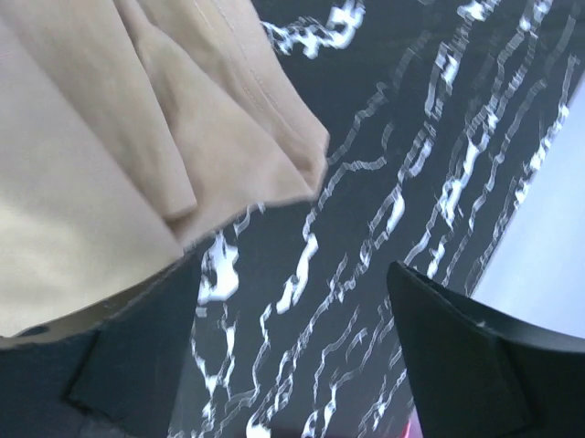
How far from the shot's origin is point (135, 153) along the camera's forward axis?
136 mm

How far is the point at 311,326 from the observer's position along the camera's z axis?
0.25 meters

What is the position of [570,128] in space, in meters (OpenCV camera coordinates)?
(0.263, -0.091, 0.338)

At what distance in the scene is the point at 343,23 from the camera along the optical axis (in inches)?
7.39

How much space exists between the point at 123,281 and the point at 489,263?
1.065ft

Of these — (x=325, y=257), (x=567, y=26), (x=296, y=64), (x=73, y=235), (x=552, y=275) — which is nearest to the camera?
(x=73, y=235)

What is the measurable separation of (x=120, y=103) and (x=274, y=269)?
0.405 ft

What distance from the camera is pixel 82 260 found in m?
0.12

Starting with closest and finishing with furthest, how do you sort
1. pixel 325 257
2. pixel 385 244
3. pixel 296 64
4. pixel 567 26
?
pixel 296 64 < pixel 325 257 < pixel 385 244 < pixel 567 26

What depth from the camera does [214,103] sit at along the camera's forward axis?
147 millimetres

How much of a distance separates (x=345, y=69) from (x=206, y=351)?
0.18 m

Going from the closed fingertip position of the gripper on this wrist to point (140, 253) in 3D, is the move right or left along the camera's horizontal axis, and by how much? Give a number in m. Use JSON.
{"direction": "left", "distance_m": 0.056}

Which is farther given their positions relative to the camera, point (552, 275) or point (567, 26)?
point (552, 275)

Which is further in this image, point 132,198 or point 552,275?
point 552,275

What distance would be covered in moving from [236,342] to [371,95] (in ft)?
0.56

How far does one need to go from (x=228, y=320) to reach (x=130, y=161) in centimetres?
11.4

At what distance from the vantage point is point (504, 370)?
0.07 metres

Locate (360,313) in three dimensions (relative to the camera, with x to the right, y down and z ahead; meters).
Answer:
(0.048, 0.068, 0.269)

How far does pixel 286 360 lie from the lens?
0.25m

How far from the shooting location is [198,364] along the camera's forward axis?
0.694 ft

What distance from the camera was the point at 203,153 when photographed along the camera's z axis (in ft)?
0.49

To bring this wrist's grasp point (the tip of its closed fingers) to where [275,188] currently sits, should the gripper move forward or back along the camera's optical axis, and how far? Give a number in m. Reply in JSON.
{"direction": "forward", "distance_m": 0.022}

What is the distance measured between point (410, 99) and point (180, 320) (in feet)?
0.62

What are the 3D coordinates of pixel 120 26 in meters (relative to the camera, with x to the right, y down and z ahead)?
(-0.063, -0.071, 0.127)

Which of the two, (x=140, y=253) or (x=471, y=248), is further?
(x=471, y=248)

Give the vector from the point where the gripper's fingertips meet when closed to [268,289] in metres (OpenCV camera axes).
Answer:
(-0.015, 0.021, 0.070)

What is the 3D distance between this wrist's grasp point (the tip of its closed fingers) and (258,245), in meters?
0.06
